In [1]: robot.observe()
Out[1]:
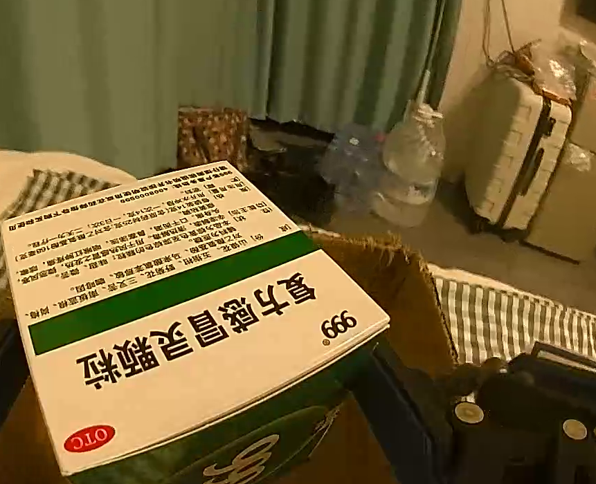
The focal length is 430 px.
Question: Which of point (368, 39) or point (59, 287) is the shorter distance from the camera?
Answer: point (59, 287)

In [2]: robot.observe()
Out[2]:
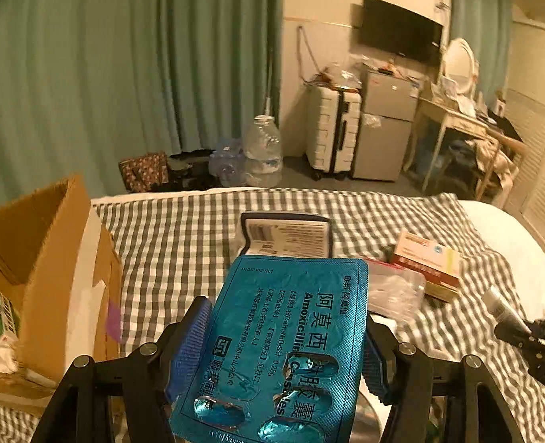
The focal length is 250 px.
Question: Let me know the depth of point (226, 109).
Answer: roughly 1.77 metres

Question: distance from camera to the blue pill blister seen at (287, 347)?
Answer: roughly 0.09 metres

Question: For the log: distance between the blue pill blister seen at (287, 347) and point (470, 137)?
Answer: roughly 2.02 metres

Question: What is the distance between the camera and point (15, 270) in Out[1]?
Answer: roughly 0.09 metres

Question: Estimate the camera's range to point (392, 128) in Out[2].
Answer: roughly 1.41 metres

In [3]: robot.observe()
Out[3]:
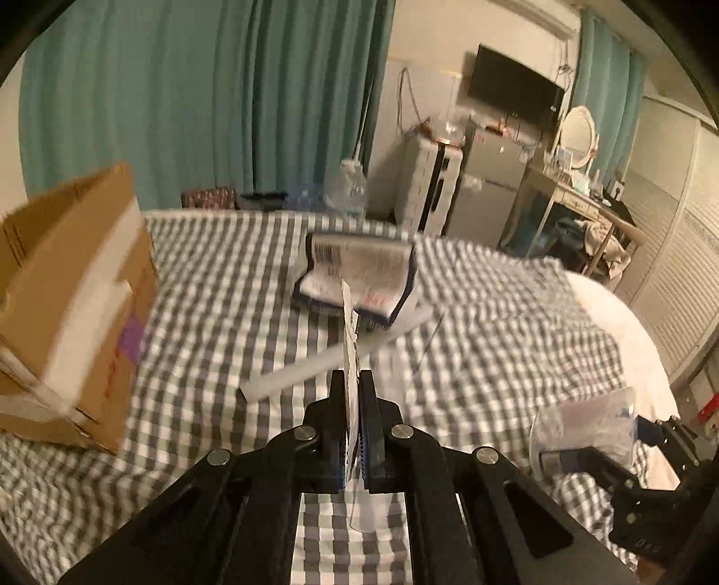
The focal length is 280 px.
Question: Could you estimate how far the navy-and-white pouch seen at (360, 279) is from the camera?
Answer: roughly 0.25 metres

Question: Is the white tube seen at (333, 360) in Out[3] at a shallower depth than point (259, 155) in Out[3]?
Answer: yes

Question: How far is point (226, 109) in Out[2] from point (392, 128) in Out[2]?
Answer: roughly 1.24 metres

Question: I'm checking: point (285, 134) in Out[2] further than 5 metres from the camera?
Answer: no

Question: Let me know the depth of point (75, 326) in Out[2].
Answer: roughly 0.13 metres

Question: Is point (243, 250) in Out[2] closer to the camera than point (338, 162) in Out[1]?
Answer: yes

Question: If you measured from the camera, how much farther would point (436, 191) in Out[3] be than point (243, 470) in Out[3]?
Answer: roughly 1.32 metres

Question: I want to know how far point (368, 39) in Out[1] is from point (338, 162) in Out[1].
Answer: roughly 0.68 metres

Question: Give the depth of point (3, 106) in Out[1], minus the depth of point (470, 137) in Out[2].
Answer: -0.68 metres

